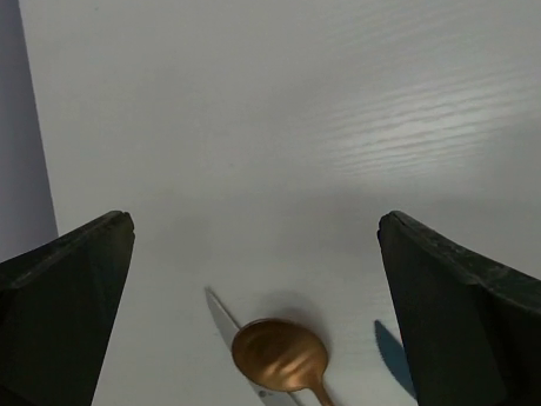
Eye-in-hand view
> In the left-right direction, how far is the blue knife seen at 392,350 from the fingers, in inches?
2.6 in to the right
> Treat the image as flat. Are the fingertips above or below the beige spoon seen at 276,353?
above
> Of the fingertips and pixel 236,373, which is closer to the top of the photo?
the fingertips
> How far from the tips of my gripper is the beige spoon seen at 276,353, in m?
approx. 0.117 m
